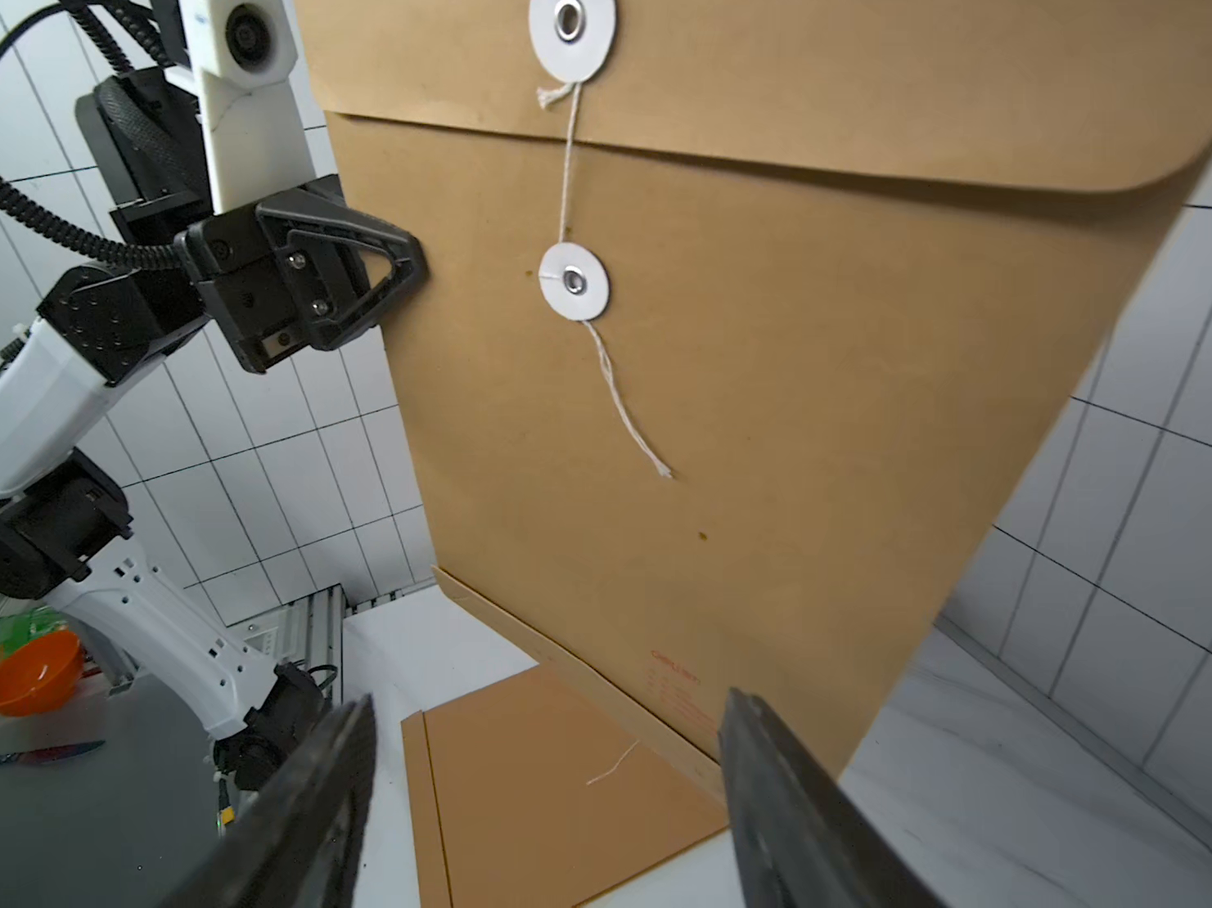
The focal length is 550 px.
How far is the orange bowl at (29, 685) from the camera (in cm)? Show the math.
True size: about 9.6 cm
Edge pixels: (19, 649), (49, 710)
Apparent size = sqrt((49 - 19)^2 + (710 - 649)^2) = 68 px
Depth = focal length * true size / apparent size = 550 * 9.6 / 68 = 77.6 cm
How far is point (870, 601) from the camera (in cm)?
15.4
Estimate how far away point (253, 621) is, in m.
0.834
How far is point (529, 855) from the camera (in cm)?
51.7
